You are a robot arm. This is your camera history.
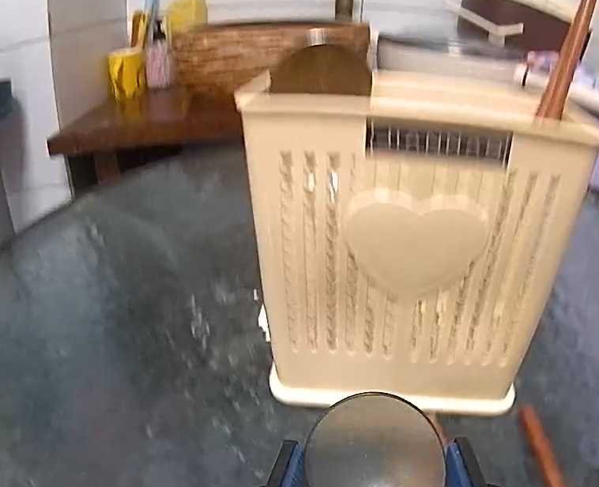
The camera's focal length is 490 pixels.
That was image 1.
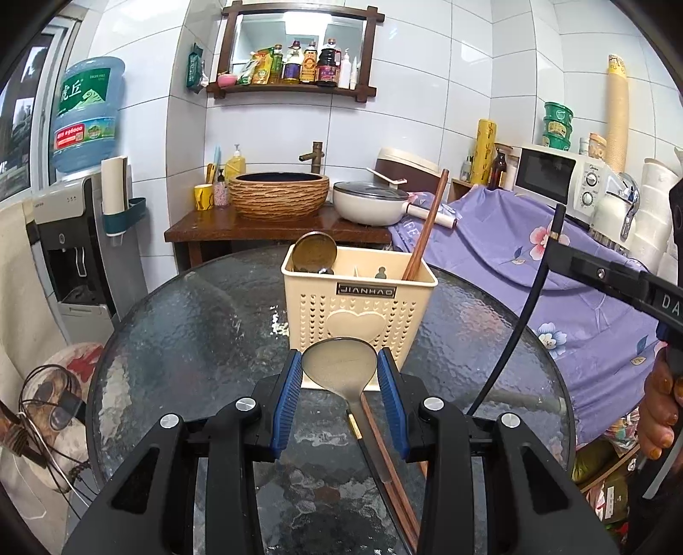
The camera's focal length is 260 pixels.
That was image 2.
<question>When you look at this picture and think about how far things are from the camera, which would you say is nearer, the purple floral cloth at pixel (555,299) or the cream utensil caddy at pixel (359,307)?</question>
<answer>the cream utensil caddy</answer>
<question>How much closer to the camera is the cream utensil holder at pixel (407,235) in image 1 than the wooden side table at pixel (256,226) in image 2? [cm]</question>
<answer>62.8 cm</answer>
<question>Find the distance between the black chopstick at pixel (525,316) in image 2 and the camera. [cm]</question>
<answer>about 14.7 cm</answer>
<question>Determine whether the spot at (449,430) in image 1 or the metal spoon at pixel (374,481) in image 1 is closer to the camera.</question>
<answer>the metal spoon at pixel (374,481) in image 1</answer>
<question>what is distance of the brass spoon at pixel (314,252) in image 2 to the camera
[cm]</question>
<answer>about 26.4 cm</answer>
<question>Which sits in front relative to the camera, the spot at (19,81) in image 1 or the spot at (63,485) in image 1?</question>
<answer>the spot at (63,485) in image 1</answer>
